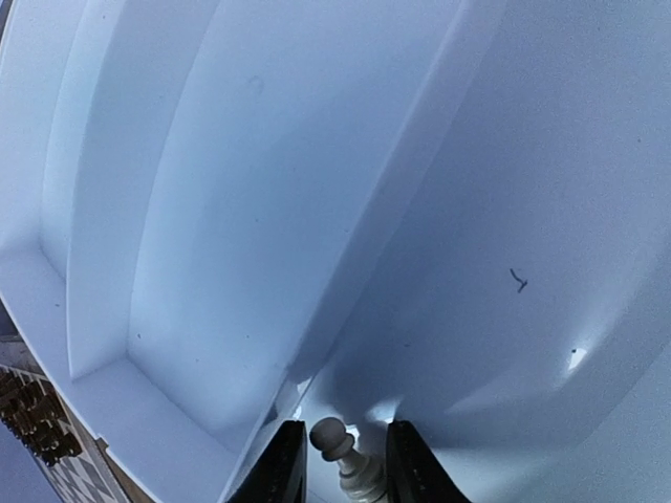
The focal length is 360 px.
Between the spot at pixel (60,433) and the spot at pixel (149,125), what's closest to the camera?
the spot at pixel (149,125)
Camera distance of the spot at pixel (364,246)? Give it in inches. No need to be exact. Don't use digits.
three inches
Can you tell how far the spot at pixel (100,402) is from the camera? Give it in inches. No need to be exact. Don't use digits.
four inches
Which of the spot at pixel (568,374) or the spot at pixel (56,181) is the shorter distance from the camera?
the spot at pixel (568,374)
